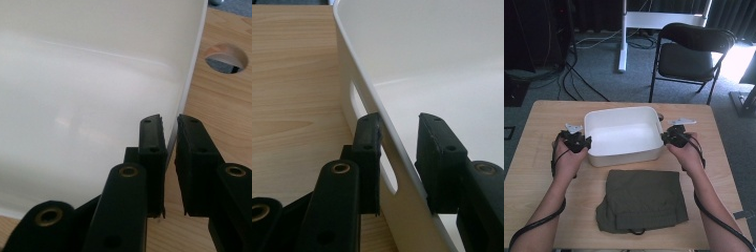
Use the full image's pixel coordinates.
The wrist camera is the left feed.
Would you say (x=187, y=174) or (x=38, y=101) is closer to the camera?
(x=187, y=174)

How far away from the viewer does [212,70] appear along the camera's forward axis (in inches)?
9.78

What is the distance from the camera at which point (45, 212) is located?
6.0 centimetres

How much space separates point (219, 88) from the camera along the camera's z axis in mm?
235

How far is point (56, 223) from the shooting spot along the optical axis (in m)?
0.06

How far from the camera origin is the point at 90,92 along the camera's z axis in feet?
0.79

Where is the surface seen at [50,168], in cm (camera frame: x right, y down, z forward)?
(-6.2, 3.6, 20.0)

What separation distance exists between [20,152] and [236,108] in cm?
20.3

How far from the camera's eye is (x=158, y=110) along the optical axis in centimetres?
22.0

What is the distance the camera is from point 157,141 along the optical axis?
0.280 ft

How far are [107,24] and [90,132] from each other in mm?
112

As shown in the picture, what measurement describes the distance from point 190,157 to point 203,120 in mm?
151

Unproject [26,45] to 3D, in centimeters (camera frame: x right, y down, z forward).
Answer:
(-11.5, -9.3, 27.9)

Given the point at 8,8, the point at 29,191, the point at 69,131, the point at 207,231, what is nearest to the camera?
the point at 207,231

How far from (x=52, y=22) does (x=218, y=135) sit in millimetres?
209

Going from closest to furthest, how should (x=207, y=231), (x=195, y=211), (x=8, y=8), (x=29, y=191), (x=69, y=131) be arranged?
(x=195, y=211) → (x=207, y=231) → (x=29, y=191) → (x=69, y=131) → (x=8, y=8)

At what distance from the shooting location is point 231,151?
0.650ft

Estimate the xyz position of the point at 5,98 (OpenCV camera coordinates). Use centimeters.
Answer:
(-11.9, -2.8, 24.1)

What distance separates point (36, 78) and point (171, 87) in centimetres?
14.2

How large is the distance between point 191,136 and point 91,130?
14.3cm

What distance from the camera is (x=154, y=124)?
100 millimetres

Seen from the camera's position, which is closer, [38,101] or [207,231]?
[207,231]
